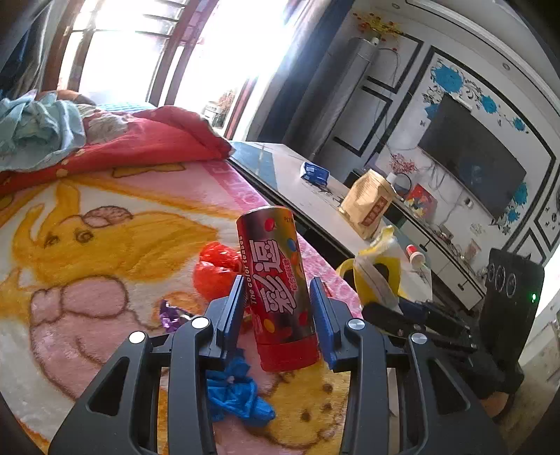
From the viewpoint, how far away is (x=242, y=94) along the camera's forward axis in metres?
1.71

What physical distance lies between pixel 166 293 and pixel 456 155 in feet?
8.25

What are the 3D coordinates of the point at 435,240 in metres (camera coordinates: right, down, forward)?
(1.496, 0.103, 1.651)

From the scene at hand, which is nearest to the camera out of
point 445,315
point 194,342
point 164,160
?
point 194,342

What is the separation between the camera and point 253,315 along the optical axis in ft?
0.36

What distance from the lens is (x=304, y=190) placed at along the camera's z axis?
990mm

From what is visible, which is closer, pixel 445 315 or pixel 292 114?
pixel 445 315

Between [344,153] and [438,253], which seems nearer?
[438,253]

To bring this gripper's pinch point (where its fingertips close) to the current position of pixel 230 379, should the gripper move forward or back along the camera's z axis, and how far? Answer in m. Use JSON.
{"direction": "forward", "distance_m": 0.025}

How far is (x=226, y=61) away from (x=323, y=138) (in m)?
1.48

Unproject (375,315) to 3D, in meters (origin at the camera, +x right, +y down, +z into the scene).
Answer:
(0.080, 0.070, 0.155)

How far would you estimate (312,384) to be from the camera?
195 millimetres

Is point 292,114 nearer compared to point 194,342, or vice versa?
point 194,342

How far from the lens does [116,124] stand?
1.102ft

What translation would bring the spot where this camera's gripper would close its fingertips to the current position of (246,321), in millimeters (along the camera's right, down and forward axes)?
(-36, 70, 98)

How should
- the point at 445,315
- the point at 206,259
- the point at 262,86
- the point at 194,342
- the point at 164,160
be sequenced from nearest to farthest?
1. the point at 194,342
2. the point at 445,315
3. the point at 206,259
4. the point at 164,160
5. the point at 262,86

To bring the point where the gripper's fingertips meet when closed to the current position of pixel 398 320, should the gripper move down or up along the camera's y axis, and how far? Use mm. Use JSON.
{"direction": "down", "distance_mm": 36}

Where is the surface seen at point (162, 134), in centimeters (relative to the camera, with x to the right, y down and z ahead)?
(-26.1, -21.6, 40.0)

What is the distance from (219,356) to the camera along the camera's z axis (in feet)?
0.21

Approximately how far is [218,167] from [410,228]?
1.91 metres

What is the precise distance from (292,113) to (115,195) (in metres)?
2.05

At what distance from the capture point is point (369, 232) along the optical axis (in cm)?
86.7

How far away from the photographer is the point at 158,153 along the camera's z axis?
0.37m

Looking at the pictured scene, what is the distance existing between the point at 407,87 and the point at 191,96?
2.55 metres

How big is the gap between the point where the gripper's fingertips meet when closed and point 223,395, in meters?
0.11

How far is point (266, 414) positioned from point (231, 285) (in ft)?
0.45

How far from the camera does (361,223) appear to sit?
85.6 centimetres
